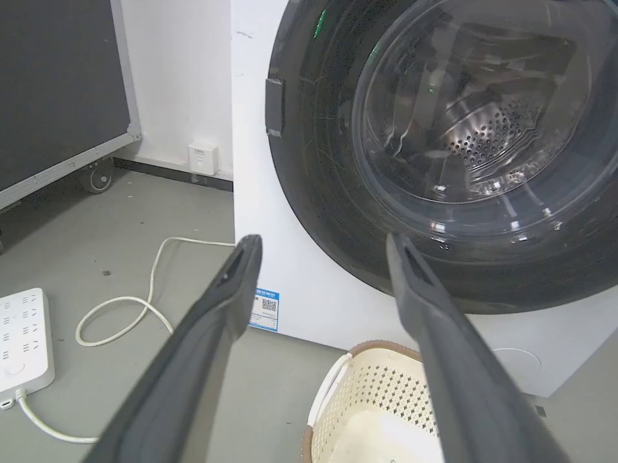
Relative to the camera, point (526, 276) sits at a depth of 14.7 inches.
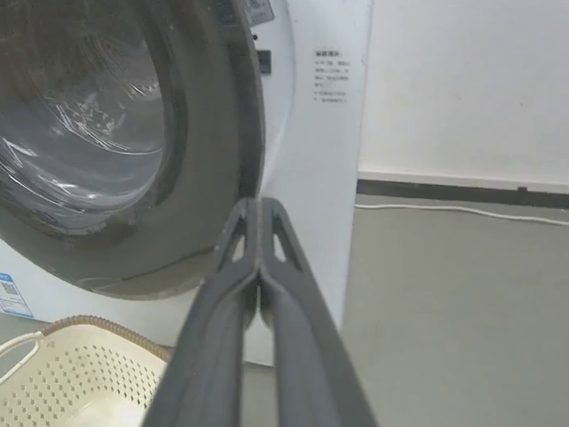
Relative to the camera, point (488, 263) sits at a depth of 33.0 inches.
